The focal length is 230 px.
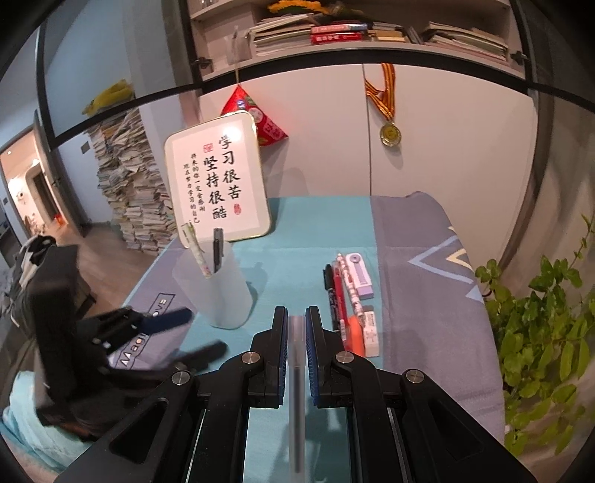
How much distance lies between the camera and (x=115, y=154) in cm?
88.4

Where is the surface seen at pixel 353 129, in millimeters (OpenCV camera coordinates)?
(152, -332, 529)

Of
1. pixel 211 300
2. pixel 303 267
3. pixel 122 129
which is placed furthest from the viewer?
pixel 122 129

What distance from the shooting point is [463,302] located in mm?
237

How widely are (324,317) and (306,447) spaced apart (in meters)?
0.154

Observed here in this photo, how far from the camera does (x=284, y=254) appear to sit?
1.217ft

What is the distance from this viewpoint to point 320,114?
1.733ft

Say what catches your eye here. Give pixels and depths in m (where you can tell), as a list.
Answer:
- stationery (354,295): 0.267 m
- clear pen (297,389)
- frosted pen cup (214,293): 0.230 m

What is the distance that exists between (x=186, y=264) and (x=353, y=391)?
0.247 meters

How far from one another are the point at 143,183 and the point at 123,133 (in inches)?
11.85

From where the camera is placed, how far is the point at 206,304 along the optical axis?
0.790 ft

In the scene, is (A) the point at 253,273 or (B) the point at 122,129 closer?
(A) the point at 253,273

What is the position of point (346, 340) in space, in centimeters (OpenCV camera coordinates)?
(5.5, 9.4, 23.1)

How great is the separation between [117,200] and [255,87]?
124.4cm

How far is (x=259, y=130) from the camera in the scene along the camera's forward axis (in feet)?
1.744

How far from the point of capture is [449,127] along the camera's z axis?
0.425 m

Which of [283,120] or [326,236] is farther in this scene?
[283,120]

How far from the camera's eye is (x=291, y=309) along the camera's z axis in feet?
0.941
